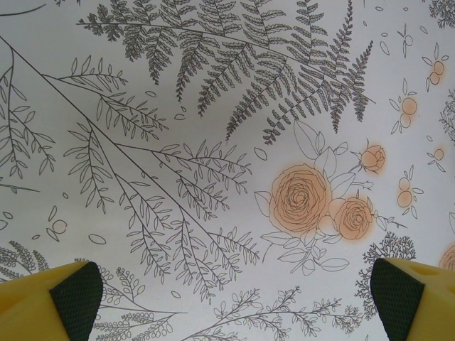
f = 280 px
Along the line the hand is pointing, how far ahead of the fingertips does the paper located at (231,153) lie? The paper located at (231,153) is 6.4 cm ahead.
